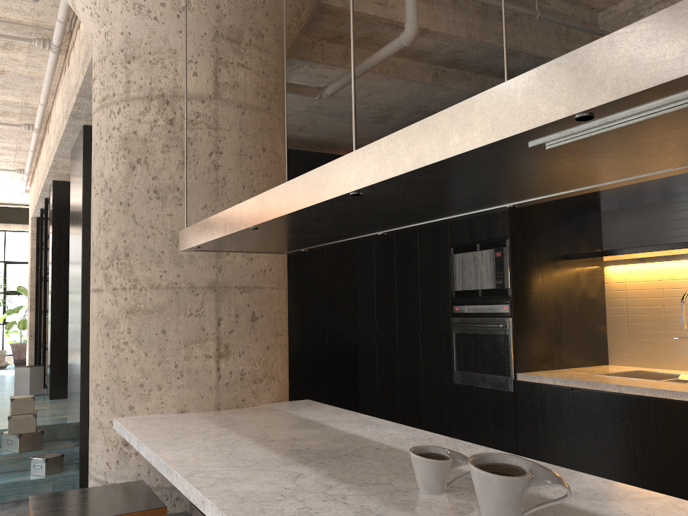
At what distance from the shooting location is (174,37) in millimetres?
3143

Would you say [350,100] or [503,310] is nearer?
[503,310]

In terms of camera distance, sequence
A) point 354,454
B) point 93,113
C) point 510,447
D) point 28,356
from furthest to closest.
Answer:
point 28,356, point 510,447, point 93,113, point 354,454

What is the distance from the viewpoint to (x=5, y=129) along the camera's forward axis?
7.55 m

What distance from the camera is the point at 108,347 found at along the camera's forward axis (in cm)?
311

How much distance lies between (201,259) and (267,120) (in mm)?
857

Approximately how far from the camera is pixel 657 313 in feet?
15.1

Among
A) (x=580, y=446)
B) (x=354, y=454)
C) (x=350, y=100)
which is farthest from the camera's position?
(x=350, y=100)

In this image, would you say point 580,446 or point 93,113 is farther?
point 580,446

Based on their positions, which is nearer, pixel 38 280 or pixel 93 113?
pixel 93 113

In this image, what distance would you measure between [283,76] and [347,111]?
193 centimetres

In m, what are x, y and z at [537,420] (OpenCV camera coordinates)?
(1.31, 1.10, 4.26)

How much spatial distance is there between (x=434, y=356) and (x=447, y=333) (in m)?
0.27

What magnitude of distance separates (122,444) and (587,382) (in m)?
2.76

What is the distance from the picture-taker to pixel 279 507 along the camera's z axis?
153cm

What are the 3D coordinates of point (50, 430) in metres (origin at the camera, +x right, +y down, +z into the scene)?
(-2.62, 1.54, 5.59)

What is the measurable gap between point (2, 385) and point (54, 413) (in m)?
3.22

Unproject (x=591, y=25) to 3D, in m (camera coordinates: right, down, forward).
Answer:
(2.00, -1.88, 5.09)

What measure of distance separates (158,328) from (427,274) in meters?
2.86

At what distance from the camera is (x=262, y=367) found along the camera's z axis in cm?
323

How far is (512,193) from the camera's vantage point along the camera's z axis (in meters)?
1.51

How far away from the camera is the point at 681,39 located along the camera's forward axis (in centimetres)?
75

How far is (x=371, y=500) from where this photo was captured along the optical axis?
1.58 m
